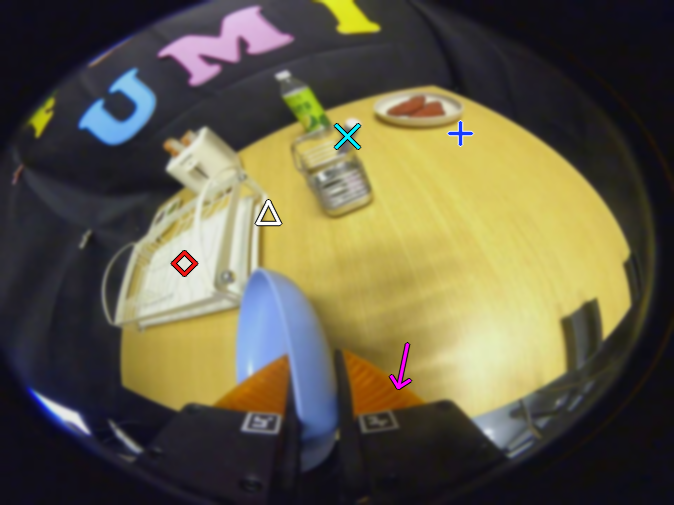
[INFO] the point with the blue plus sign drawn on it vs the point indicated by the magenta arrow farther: The point with the blue plus sign drawn on it.
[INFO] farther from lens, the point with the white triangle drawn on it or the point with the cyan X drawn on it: The point with the white triangle drawn on it.
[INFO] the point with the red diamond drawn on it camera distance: 39 centimeters.
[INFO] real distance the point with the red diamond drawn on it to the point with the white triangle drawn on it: 22 centimeters.
